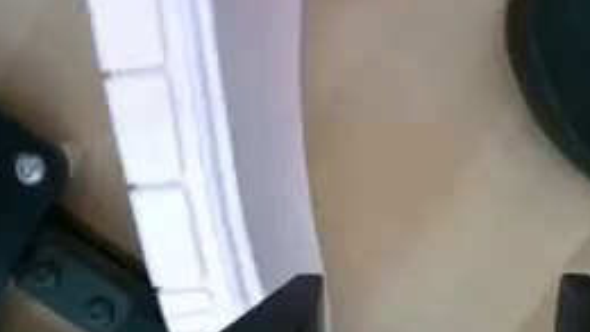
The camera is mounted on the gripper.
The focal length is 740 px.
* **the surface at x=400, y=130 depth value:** 0.234 meters
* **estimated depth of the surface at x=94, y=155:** 0.251 meters
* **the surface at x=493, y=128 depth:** 0.229 meters
